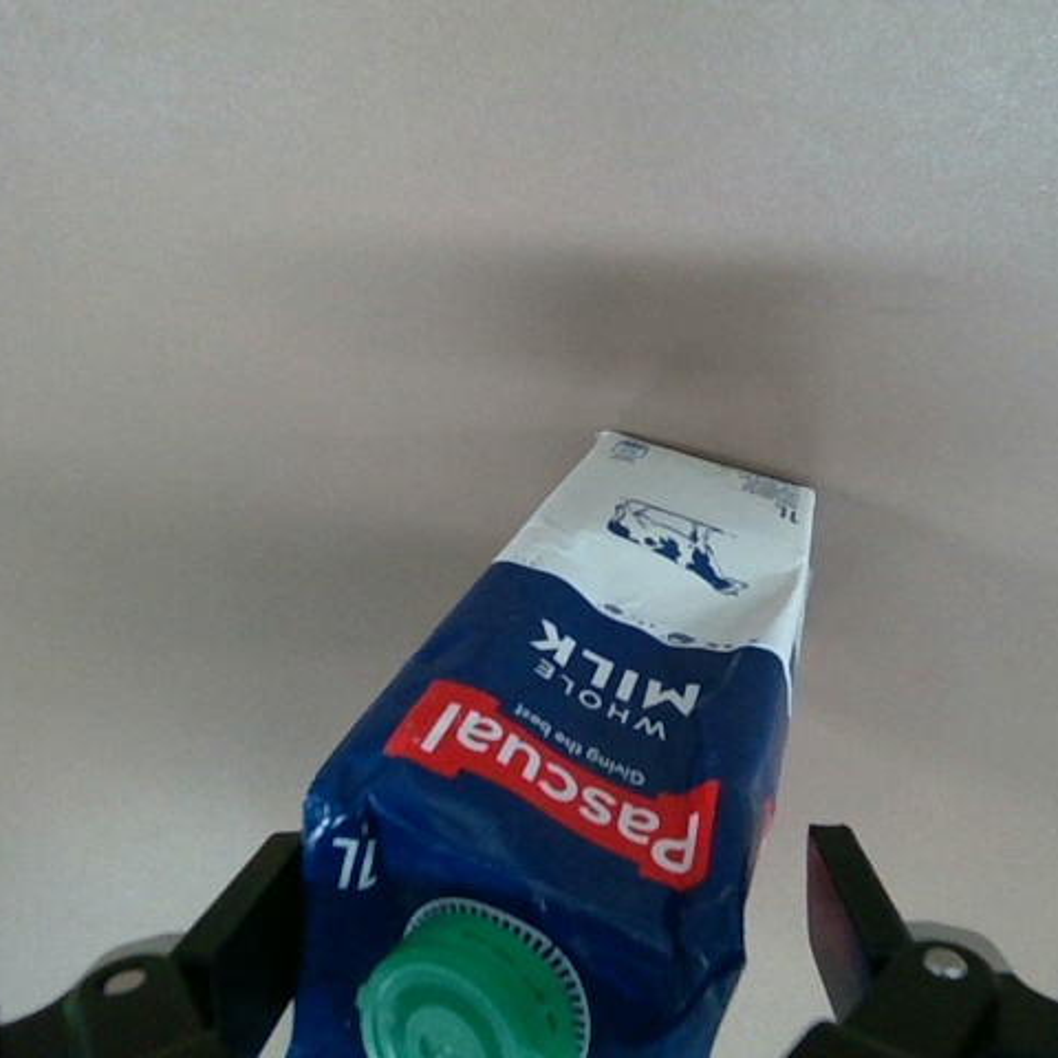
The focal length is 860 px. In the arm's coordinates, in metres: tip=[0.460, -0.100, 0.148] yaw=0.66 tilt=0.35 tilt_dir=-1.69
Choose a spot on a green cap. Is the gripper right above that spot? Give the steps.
Green cap: pixel (466, 990)
Going straight down, the gripper lands at: (691, 554)
Gap right in the picture ≈ 0.001 m
Gap up in the picture ≈ 0.014 m, ignoring height (the point only appears below the landing spot because of the viewpoint)
Picture right, in the arm's axes = (cos(yaw), sin(yaw)) = (cos(0.66), sin(0.66)) = (0.790, 0.613)
Picture up, in the arm's axes = (-sin(yaw), cos(yaw)) = (-0.613, 0.790)
Move = gap right * picture right + gap up * picture up = 0.001 * (0.790, 0.613) + 0.014 * (-0.613, 0.790) = (-0.008, 0.012) m
Goal = tip + move = (0.460, -0.100) + (-0.008, 0.012) = (0.452, -0.088) m
Distance to move = sqrt((-0.008)^2 + 0.012^2) = 0.014 m
Lined up (within 0.02 m)? 0.014 < 0.02, so yes
